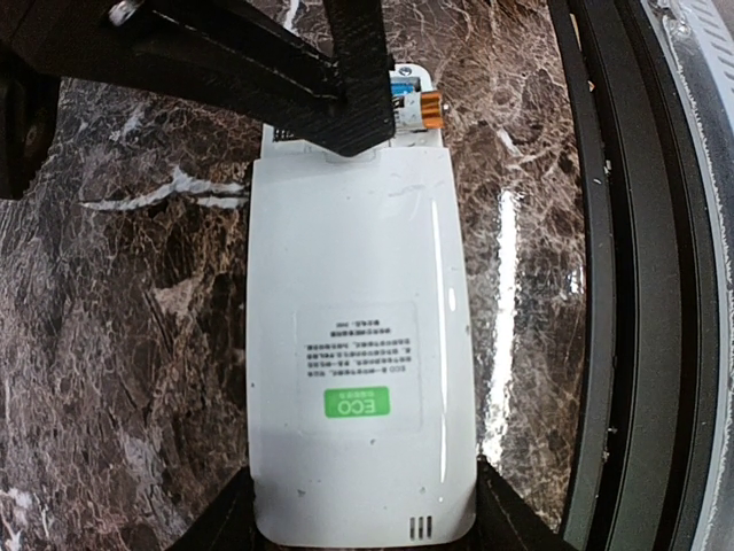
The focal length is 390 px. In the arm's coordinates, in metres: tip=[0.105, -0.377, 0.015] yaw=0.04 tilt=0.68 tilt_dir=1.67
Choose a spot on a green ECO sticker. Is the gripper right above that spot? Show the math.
Green ECO sticker: at (342, 402)
Where the gripper would land: (366, 485)
Offset right in the image ≈ -0.005 m
Offset up in the image ≈ 0.023 m
Image right, in the arm's axes = (cos(yaw), sin(yaw)) = (cos(0.04), sin(0.04)) = (0.999, 0.040)
Image up, in the arm's axes = (-sin(yaw), cos(yaw)) = (-0.040, 0.999)
Move = offset right × image right + offset up × image up = -0.005 × (0.999, 0.040) + 0.023 × (-0.040, 0.999) = (-0.006, 0.023) m
Goal = tip + move = (0.105, -0.377) + (-0.006, 0.023) = (0.099, -0.354) m
Length of the move = √((-0.006)² + 0.023²) = 0.024 m
Lined up (within 0.02 m)? 0.024 ≥ 0.02, so no
